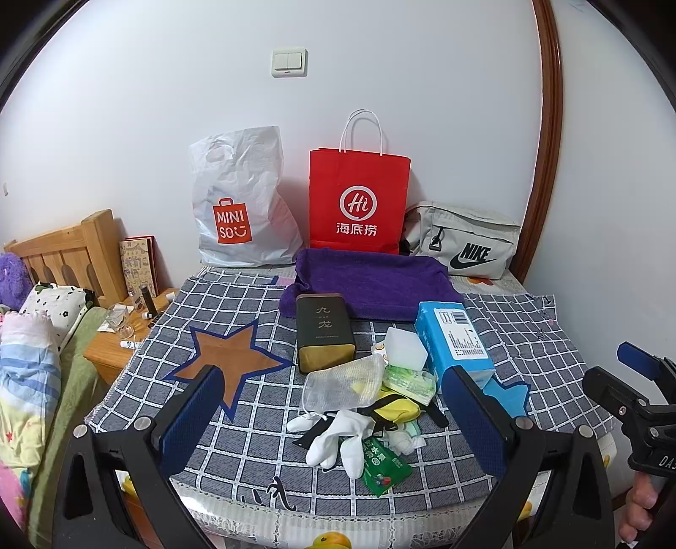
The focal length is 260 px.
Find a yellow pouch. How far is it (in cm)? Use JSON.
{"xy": [397, 407], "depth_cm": 27.9}
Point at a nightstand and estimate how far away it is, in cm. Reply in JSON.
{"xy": [123, 338], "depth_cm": 57.8}
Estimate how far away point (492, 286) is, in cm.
61.7
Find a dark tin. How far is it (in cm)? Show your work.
Location: (323, 332)
Endpoints: (296, 334), (352, 333)
Apparent size = sqrt((352 - 296)**2 + (334 - 333)**2) = 56 px
Actual size ~ 7.8 cm
Depth = focal length * actual size / apparent size = 260 * 7.8 / 56 = 36.2 cm
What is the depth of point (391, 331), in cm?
38.9
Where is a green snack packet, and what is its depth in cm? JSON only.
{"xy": [382, 467], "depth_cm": 25.3}
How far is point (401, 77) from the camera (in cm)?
48.5
